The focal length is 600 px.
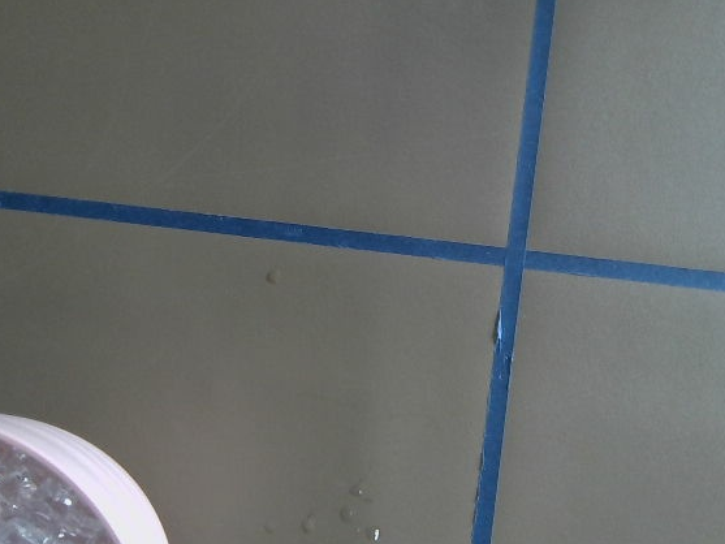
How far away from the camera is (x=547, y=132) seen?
0.323 m

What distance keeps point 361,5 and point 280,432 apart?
0.782 ft

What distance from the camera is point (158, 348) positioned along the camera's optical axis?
336 millimetres

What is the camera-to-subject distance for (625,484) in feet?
1.039

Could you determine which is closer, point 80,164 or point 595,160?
point 595,160

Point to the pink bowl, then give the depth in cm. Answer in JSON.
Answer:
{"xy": [94, 465], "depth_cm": 26.7}

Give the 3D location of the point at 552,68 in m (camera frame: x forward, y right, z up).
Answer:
(0.323, 0.103, 0.110)

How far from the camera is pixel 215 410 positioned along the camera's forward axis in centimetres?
33.3

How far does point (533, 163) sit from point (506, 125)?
0.082 ft

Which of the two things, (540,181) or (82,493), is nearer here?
(82,493)

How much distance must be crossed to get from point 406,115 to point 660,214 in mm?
147

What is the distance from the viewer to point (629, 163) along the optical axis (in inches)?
12.58

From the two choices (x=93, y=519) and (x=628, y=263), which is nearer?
(x=93, y=519)

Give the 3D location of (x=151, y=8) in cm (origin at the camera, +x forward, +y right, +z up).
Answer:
(34.1, -11.8, 14.7)

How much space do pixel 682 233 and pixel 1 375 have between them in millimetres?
382

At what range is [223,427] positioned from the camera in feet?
1.091

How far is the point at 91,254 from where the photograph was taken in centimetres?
34.0

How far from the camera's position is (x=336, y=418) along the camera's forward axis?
1.077ft
